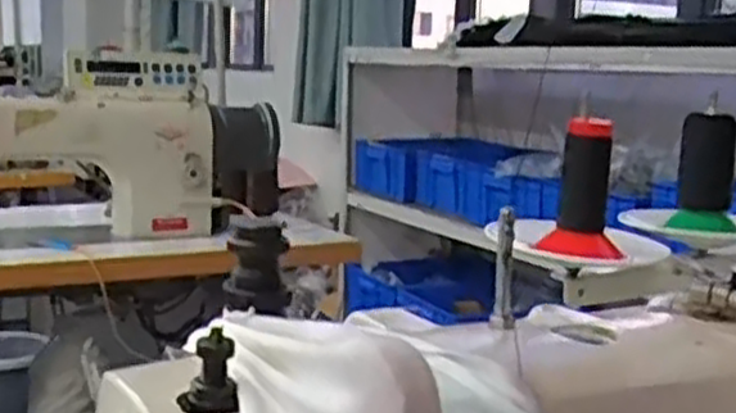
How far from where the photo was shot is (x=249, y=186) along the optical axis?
1.666 metres

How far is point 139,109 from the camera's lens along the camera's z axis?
1.477 m

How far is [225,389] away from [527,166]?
6.891 feet

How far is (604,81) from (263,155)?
100.5cm

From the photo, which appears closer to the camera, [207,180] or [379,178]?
[207,180]

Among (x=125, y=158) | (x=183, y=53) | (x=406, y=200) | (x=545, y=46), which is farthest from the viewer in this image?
(x=406, y=200)

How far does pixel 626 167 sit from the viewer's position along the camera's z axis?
1944 mm

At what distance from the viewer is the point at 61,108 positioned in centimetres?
141.4

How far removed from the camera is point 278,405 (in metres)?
0.238

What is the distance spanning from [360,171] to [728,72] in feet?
4.318

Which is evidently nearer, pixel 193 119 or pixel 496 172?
pixel 193 119

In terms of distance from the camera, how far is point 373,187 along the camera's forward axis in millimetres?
2846

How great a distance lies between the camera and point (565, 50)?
2.233m

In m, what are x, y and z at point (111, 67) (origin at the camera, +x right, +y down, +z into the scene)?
(-0.432, -0.234, 1.581)

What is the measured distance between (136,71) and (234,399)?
142.9cm

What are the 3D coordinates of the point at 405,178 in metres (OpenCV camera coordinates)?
(0.105, -0.078, 2.673)

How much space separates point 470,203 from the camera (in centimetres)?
252.3

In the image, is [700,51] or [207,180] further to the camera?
[700,51]

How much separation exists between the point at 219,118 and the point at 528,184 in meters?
0.935

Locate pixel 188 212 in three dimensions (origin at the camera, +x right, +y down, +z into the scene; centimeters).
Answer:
(-28.9, 0.9, 151.6)

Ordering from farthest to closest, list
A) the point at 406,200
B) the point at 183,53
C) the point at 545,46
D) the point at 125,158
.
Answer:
1. the point at 406,200
2. the point at 545,46
3. the point at 183,53
4. the point at 125,158

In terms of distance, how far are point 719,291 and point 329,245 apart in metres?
1.255

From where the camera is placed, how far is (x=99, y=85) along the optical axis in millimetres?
1548
